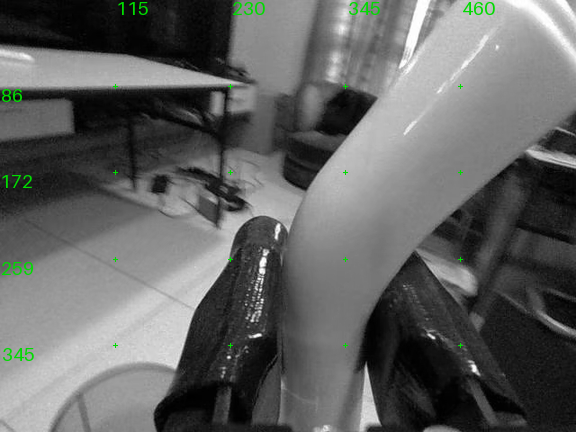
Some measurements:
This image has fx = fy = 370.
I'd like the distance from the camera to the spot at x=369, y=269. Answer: Approximately 6.5 centimeters.
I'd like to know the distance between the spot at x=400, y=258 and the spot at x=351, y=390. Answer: Approximately 3.5 centimeters.
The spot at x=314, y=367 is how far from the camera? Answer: Approximately 7.5 centimeters.
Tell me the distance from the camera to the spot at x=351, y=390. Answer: The depth is 8.0 centimeters.
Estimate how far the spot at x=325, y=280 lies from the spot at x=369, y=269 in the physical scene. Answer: About 0.8 centimeters.
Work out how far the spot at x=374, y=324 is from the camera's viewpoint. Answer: Depth: 6.9 centimeters.
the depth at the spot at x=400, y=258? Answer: Approximately 6.6 centimeters.
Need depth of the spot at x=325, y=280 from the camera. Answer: Somewhere near 6.6 centimeters.
